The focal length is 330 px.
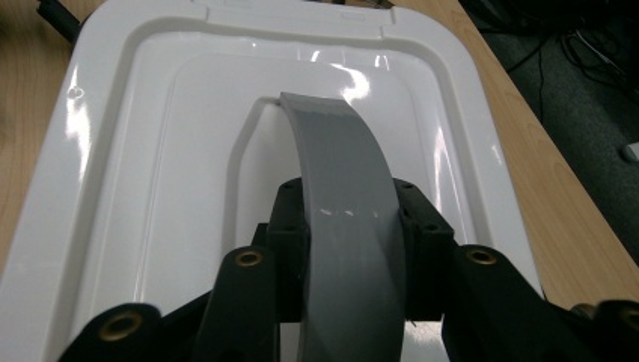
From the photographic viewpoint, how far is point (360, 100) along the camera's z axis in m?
0.218

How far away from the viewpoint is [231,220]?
0.574ft

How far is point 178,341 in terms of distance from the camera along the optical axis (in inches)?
2.44

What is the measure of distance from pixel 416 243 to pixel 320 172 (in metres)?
0.029

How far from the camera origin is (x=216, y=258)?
165mm

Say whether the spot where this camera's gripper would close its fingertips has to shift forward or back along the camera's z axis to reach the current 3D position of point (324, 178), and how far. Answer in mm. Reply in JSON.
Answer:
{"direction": "back", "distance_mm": 29}

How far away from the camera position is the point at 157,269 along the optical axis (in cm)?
15.7

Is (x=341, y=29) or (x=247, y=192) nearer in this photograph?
(x=247, y=192)

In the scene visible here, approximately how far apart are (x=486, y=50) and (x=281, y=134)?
0.301m

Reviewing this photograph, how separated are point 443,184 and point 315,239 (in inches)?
5.89

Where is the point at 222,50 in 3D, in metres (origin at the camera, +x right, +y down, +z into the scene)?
(-0.063, -0.086, 0.215)

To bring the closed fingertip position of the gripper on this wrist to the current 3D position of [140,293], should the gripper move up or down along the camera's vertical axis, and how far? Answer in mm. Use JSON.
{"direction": "down", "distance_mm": 44}

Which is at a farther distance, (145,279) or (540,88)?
(540,88)

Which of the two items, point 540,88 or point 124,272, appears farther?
point 540,88

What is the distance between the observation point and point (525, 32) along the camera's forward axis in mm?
1394

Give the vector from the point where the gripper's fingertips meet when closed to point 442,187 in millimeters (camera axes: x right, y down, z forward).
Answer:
(67, -2, 89)

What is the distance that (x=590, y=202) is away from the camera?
315 millimetres

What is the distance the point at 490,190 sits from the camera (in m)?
0.190

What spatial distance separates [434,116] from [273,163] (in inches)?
4.48

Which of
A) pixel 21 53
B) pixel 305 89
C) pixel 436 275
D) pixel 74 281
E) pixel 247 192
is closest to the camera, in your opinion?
pixel 436 275

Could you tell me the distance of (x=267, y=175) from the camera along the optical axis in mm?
189

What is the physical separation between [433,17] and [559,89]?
1.278m

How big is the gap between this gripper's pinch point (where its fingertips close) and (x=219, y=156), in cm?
10.2

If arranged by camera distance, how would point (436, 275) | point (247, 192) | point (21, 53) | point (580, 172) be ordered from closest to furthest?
point (436, 275)
point (247, 192)
point (21, 53)
point (580, 172)

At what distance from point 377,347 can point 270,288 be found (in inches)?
1.18

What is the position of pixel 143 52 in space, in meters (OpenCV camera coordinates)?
(-0.109, -0.081, 0.203)

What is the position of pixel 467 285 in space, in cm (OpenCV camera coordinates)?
(2.8, 2.0, 6.1)
